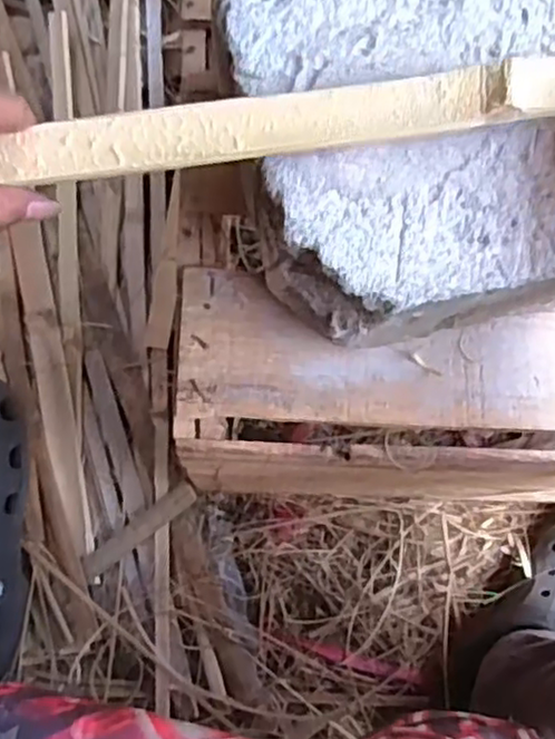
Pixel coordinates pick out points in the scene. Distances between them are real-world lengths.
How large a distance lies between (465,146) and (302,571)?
471 millimetres

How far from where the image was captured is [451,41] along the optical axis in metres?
0.39

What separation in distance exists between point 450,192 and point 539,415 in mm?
152

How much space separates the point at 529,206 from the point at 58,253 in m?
0.51

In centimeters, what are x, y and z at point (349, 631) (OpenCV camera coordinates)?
(7.1, 26.0, 70.4)

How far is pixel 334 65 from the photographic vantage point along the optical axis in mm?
384

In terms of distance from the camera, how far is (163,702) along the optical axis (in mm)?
660

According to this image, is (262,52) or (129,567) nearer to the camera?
(262,52)

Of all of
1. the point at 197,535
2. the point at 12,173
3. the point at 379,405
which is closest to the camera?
the point at 12,173

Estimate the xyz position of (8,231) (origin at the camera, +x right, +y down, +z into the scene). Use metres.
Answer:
(-0.266, -0.131, 0.768)

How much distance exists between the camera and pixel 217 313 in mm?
452

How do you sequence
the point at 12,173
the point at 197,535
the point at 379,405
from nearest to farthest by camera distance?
the point at 12,173 < the point at 379,405 < the point at 197,535

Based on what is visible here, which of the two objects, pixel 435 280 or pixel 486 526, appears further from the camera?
pixel 486 526

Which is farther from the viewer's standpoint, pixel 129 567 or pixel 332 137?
pixel 129 567

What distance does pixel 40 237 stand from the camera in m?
0.76

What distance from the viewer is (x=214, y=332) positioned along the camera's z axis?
447 mm

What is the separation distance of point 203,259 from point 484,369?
0.18m

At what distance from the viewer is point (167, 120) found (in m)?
0.36

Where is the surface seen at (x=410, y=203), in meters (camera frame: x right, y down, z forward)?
(0.065, -0.078, 0.375)

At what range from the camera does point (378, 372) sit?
17.61 inches

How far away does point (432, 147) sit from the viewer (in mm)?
380

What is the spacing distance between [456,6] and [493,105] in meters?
0.07

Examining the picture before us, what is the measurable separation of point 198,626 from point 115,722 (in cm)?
24.5
